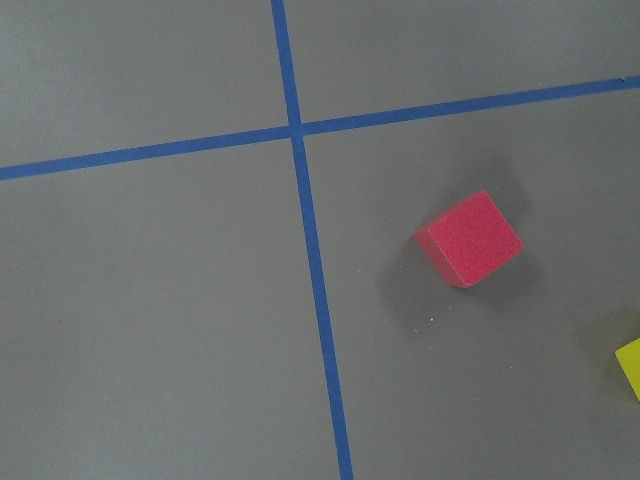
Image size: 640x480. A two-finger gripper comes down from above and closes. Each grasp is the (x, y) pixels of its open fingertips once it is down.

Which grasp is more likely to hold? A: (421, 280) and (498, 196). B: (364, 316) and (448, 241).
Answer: A

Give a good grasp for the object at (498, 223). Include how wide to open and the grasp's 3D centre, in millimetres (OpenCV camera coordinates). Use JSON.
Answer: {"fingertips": [[444, 293], [476, 186]], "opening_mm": 84, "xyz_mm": [105, -1, 347]}

